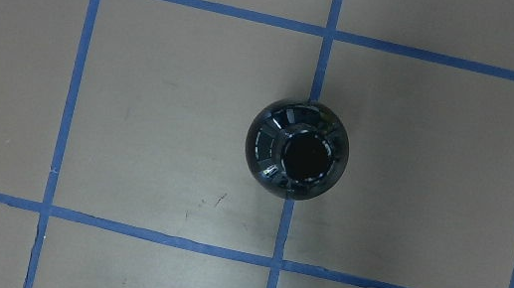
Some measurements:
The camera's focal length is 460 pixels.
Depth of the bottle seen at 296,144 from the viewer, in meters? 0.22 meters
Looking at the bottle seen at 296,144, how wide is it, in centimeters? 7 centimeters
